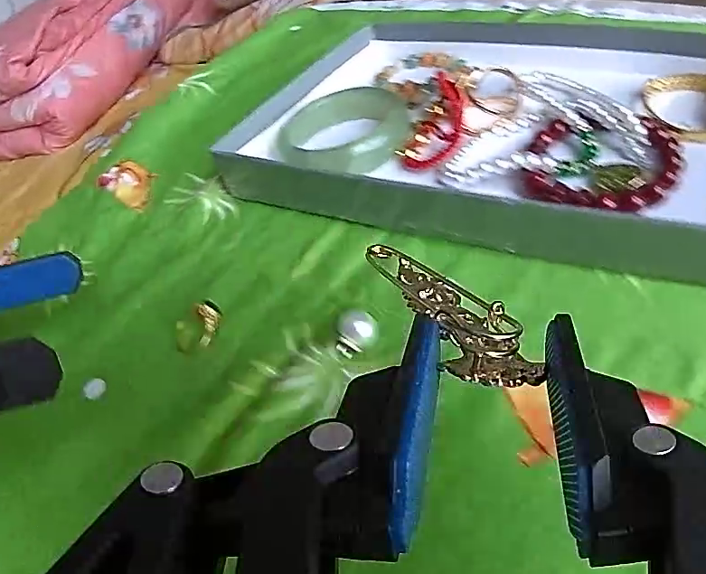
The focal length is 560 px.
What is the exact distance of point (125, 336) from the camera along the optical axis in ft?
0.863

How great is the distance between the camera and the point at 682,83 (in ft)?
0.843

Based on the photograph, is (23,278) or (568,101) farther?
(568,101)

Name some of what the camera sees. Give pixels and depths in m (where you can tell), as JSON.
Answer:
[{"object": "gold filigree brooch", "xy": [453, 301]}, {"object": "pink quilt", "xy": [55, 61], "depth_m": 0.934}]

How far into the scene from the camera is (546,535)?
0.143 m

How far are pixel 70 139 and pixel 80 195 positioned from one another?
0.736m

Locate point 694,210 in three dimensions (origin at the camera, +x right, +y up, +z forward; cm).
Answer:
(14.3, 3.0, 20.2)

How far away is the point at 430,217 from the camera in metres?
0.229

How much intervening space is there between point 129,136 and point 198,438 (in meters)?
0.292

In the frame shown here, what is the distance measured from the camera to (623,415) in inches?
3.23

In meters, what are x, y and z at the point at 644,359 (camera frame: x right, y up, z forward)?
(0.096, -0.027, 0.169)

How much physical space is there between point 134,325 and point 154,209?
9.8cm

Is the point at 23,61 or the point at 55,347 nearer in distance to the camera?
the point at 55,347

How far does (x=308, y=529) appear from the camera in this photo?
0.069 m

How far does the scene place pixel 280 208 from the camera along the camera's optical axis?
0.295 m

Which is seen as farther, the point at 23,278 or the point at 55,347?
the point at 55,347

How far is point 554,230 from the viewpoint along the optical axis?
19.6 centimetres

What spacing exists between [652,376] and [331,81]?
0.285 metres
